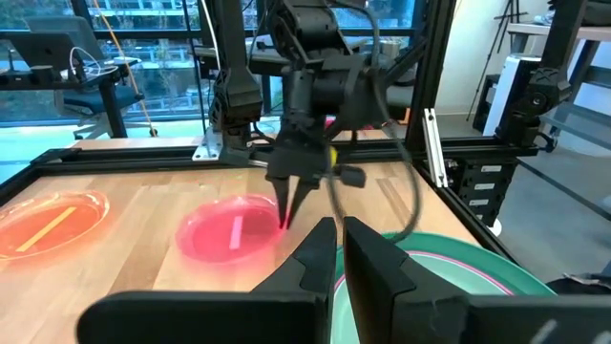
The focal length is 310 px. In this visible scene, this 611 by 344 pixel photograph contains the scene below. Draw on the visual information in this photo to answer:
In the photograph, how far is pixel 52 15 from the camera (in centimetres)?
229.3

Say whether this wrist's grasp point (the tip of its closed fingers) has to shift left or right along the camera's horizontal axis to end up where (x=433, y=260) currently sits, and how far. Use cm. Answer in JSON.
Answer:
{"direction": "right", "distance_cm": 13.5}

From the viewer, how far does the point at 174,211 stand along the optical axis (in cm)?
47.8

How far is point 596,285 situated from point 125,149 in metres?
0.904

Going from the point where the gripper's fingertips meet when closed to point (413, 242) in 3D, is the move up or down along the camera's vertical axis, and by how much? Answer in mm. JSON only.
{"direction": "down", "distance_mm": 61}

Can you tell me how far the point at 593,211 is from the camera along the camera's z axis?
1847mm

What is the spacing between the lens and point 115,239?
0.420 meters

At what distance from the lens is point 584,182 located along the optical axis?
6.955 ft

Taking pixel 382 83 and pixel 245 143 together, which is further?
pixel 245 143

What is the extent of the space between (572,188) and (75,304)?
2.650 meters

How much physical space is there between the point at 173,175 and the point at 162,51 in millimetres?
2676

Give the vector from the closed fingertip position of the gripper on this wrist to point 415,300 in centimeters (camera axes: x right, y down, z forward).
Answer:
(0.9, 0.3, -5.6)

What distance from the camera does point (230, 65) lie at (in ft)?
1.690

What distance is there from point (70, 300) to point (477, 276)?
451mm

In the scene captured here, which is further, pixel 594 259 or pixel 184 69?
pixel 184 69

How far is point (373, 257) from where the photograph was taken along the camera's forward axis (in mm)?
73

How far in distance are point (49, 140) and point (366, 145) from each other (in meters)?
2.953

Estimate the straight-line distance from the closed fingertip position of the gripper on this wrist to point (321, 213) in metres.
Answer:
0.373

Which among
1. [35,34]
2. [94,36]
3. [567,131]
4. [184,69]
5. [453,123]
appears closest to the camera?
[35,34]

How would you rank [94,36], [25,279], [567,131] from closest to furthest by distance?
[25,279]
[567,131]
[94,36]

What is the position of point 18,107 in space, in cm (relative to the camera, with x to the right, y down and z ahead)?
(-247.8, -58.0, 261.9)

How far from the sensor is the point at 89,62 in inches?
68.23

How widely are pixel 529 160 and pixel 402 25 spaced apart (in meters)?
1.647

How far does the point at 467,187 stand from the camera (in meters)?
0.667

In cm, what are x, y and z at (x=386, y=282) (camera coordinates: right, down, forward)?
(1.6, 2.2, 6.3)

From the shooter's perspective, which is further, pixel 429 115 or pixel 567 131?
pixel 567 131

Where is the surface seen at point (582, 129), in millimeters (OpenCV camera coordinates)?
(1858, -310, 2069)
